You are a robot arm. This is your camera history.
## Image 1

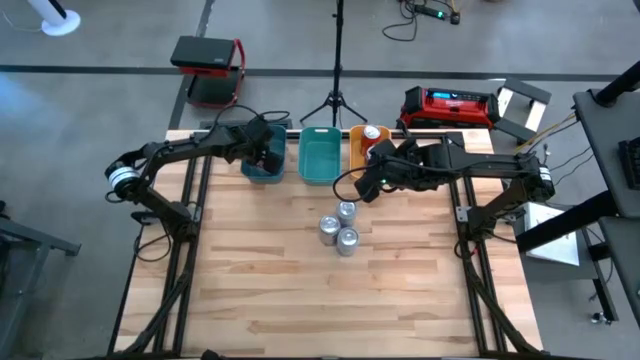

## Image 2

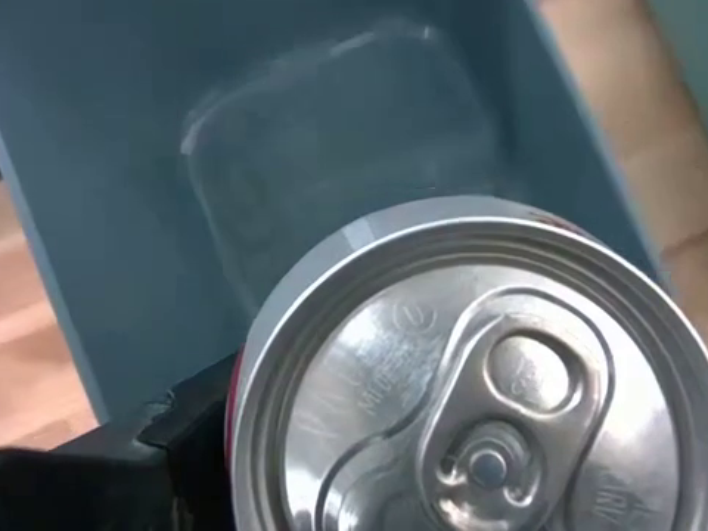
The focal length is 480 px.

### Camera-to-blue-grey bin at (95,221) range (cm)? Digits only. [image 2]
12.8

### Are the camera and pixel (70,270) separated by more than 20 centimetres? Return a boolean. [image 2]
False

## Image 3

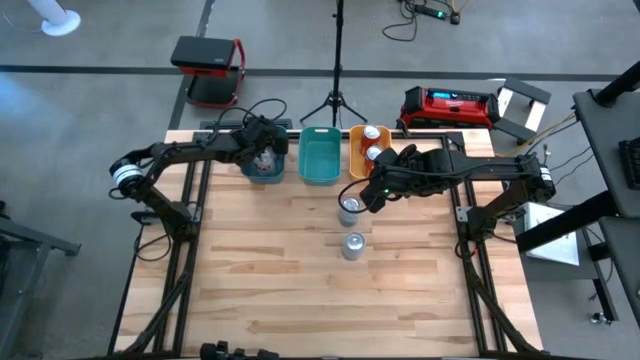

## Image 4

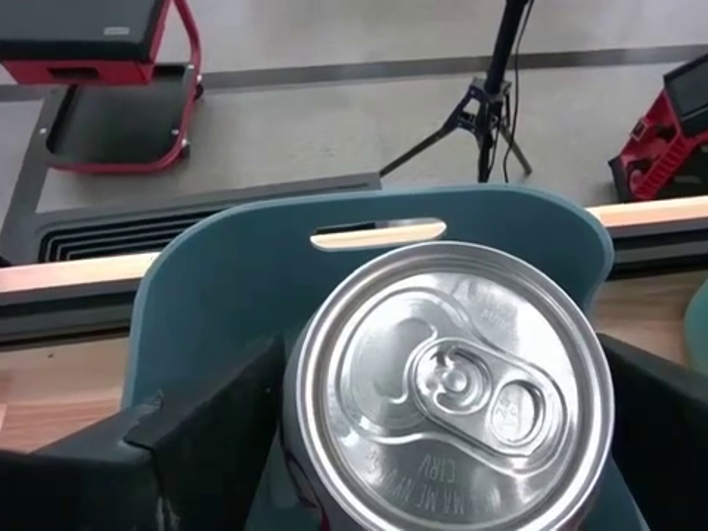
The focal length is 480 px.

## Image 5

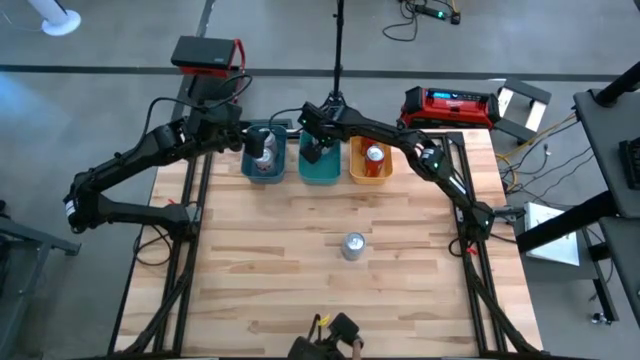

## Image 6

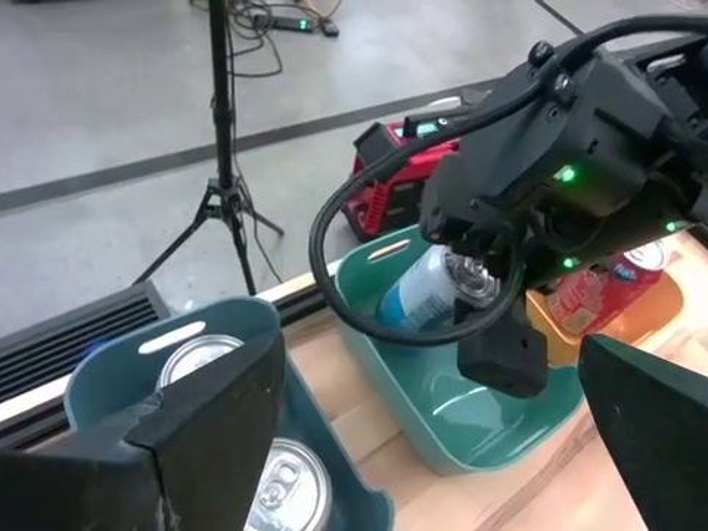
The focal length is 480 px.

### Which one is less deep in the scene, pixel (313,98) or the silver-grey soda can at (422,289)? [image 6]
silver-grey soda can at (422,289)

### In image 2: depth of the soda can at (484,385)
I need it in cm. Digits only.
6.1

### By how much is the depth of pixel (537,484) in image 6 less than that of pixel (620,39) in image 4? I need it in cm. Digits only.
110.4

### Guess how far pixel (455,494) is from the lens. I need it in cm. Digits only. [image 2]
6.1

